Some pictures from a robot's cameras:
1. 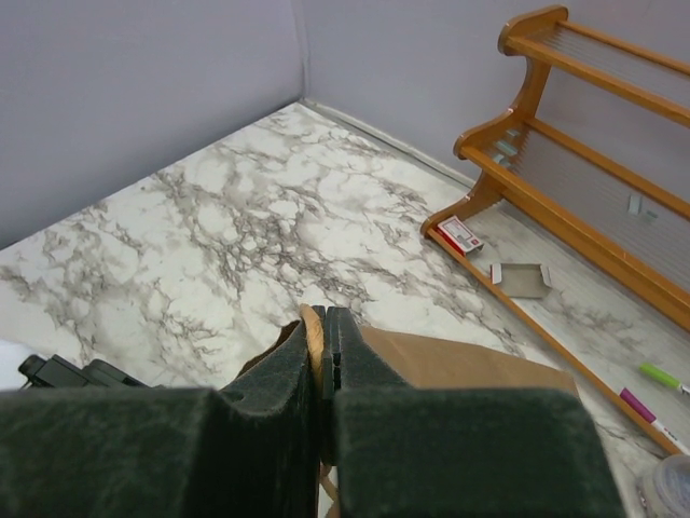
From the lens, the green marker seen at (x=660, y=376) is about 20 in away.
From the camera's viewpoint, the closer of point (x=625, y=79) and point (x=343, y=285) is point (x=625, y=79).
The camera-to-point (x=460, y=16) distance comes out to 25 in.
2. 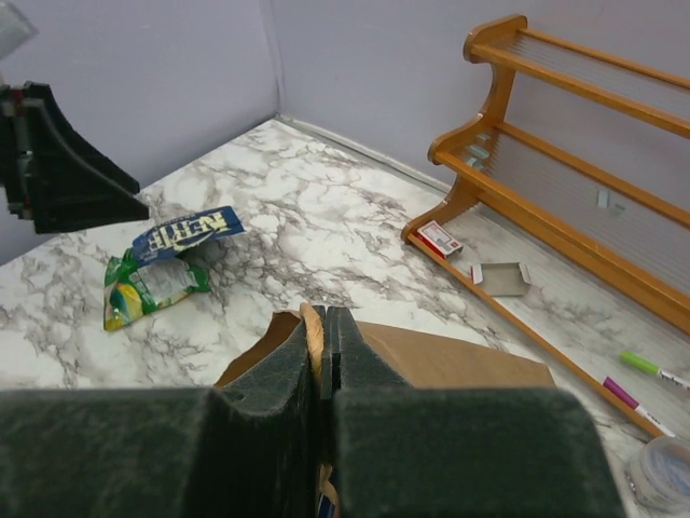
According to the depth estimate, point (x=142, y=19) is 28 in from the camera.
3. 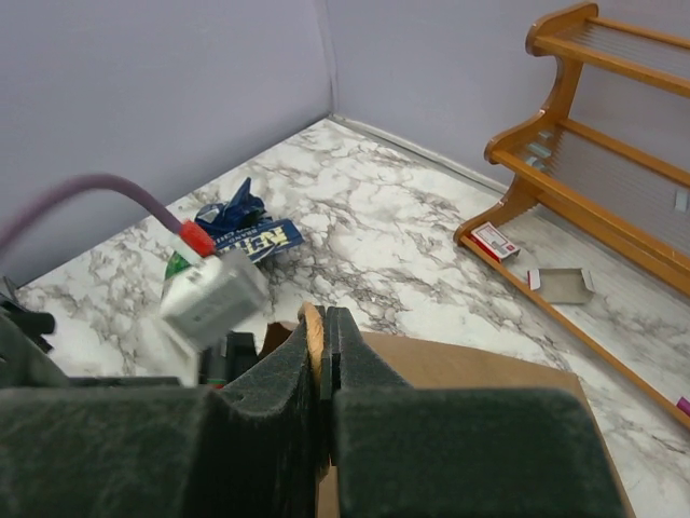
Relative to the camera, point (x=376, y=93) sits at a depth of 35 in.
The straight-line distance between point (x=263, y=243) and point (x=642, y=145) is 20 in.
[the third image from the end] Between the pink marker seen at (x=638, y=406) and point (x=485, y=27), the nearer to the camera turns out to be the pink marker seen at (x=638, y=406).
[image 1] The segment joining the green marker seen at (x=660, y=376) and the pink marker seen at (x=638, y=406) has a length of 2 in.
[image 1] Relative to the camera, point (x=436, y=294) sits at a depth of 24 in.
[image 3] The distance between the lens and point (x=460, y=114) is 30 in.
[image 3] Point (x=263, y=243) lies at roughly 23 in from the camera.
